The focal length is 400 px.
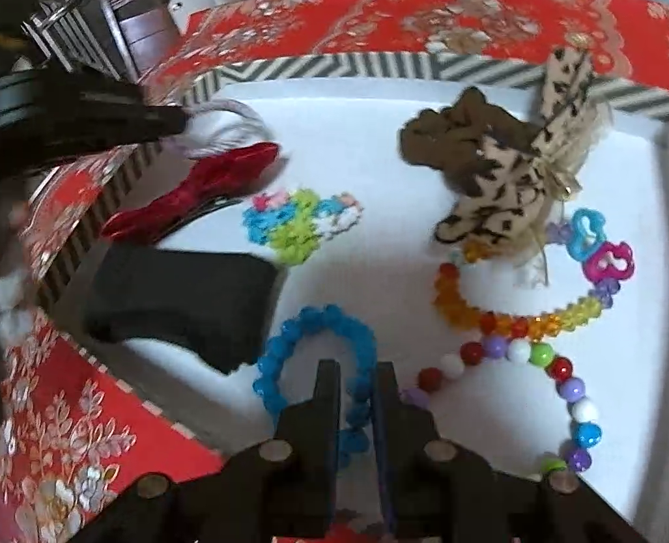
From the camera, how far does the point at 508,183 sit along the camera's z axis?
0.429 ft

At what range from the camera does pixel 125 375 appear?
0.19 meters

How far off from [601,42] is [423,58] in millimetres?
179

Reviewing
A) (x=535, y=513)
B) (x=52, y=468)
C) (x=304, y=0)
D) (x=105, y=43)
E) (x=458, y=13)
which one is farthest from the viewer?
(x=105, y=43)

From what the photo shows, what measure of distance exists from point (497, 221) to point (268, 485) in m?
0.12

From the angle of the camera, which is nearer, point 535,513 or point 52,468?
point 535,513

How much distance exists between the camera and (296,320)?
0.17 m

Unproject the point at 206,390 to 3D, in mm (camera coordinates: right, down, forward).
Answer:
(-59, 54, 170)

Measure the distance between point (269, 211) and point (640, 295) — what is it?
0.18 metres

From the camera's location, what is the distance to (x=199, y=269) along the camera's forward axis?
6.81 inches

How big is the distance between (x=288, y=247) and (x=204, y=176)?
0.07 meters

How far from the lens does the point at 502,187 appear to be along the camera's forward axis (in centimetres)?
12.4

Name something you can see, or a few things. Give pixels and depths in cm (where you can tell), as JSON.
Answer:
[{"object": "leopard-print bow", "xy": [503, 171], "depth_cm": 11.4}, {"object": "blue bead bracelet", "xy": [301, 340]}]

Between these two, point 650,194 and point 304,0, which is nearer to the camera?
point 650,194

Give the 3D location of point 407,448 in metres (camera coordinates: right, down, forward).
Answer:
(0.016, 0.040, 0.084)

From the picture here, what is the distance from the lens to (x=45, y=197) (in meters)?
0.36

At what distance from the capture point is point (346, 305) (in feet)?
0.57

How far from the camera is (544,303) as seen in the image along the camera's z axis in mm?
145
